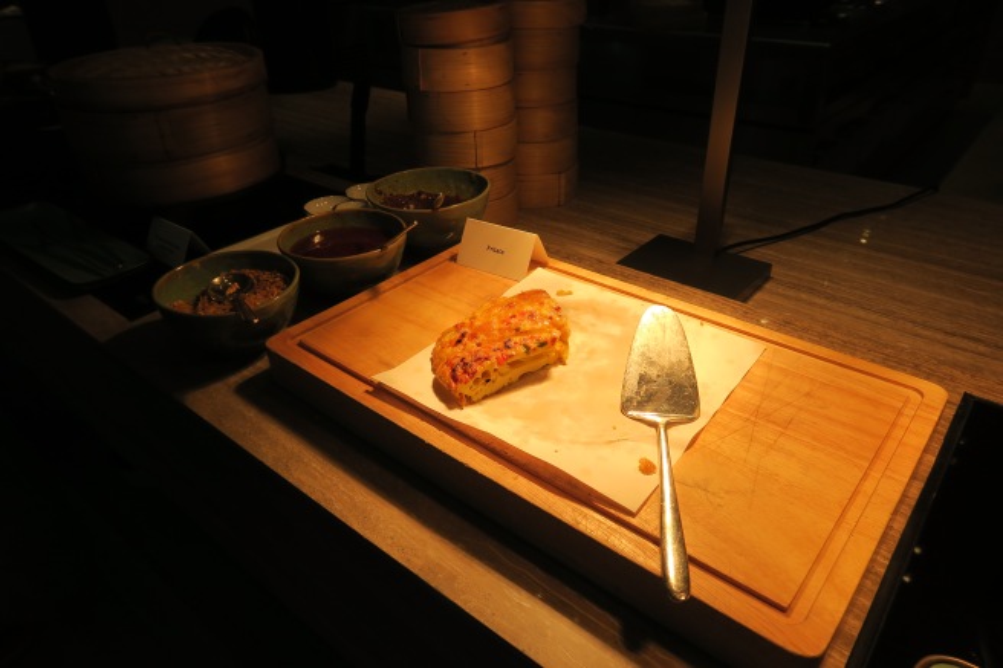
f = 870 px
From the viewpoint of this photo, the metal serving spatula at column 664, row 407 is 64.4 cm away.
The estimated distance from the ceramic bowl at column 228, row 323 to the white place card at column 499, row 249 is 26.3 cm.
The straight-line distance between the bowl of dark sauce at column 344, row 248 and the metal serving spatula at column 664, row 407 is 37.4 cm.
